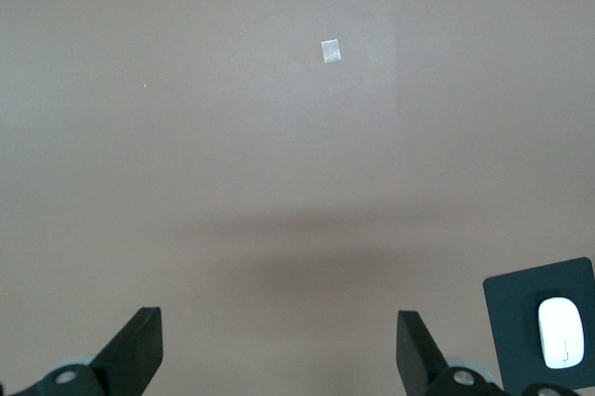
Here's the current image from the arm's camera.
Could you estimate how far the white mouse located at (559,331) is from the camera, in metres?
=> around 0.582 m
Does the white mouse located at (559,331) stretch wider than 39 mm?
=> yes
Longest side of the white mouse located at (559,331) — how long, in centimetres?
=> around 10.6 cm
